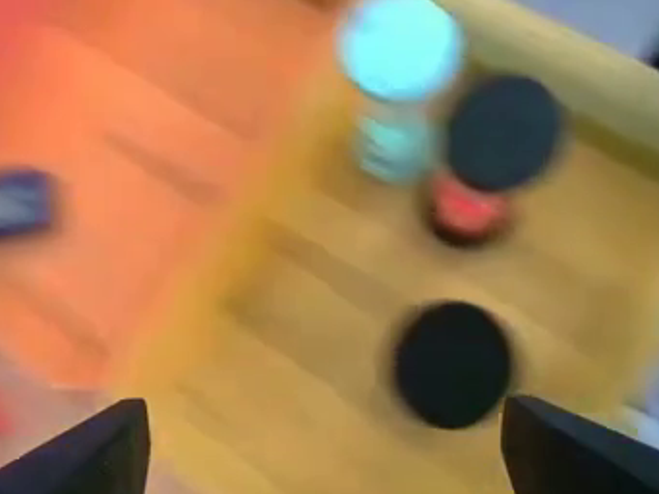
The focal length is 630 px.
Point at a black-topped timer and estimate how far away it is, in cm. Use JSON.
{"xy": [453, 363], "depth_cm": 22.0}
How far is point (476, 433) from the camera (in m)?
0.314
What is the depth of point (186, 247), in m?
0.351
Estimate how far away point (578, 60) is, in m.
0.276
